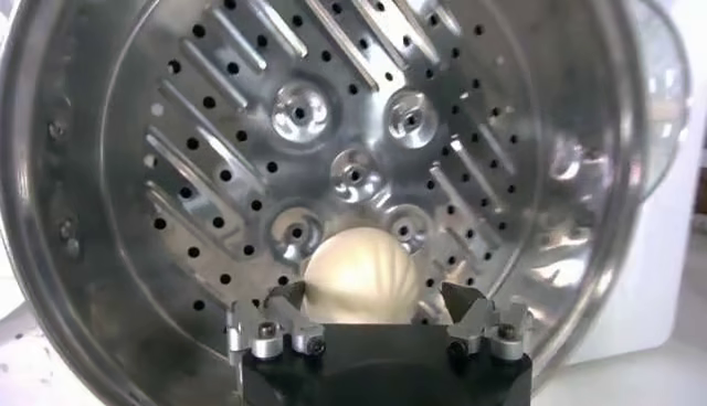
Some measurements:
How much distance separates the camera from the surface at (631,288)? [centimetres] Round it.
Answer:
The camera is 57 centimetres from the surface at (631,288).
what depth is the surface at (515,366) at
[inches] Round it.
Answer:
Roughly 6 inches from the viewpoint.
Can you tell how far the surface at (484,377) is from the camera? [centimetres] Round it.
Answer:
Close to 13 centimetres.
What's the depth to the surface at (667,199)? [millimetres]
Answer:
Somewhere near 550 millimetres.
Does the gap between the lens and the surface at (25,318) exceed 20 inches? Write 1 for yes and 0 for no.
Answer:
0
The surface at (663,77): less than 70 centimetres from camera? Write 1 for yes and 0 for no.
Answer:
1
